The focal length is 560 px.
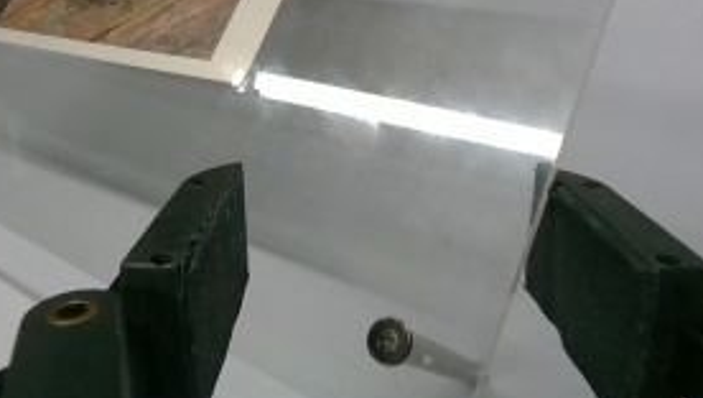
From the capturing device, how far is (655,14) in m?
0.195

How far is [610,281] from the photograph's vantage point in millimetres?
78

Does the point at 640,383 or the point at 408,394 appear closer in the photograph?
the point at 640,383

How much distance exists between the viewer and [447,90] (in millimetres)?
202

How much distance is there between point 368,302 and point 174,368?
98 mm

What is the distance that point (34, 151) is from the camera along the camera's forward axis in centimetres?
24.8

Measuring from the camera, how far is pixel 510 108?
19.0 cm

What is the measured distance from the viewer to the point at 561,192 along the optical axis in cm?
9.1

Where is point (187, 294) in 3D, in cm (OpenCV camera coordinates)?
(-2.1, 1.2, 7.0)

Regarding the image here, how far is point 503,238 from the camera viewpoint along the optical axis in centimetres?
16.5

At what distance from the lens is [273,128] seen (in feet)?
0.705

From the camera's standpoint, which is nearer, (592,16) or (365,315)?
(365,315)

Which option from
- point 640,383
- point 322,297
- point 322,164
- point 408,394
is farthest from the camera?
point 322,164

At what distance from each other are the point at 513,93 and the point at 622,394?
135mm

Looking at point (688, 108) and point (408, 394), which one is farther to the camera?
point (688, 108)

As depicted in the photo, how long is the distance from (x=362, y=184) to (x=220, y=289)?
0.110m

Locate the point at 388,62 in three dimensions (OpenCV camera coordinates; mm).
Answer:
(15, -54, 217)

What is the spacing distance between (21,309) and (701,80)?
24.4 centimetres

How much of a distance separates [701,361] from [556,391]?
2.99 inches

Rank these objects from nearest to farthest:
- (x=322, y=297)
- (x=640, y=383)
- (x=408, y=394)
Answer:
(x=640, y=383) < (x=408, y=394) < (x=322, y=297)

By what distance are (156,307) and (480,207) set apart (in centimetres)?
12.2

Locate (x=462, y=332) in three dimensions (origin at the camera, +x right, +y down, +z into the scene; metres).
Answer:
(0.030, 0.036, 0.154)

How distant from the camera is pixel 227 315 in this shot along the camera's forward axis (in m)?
0.087
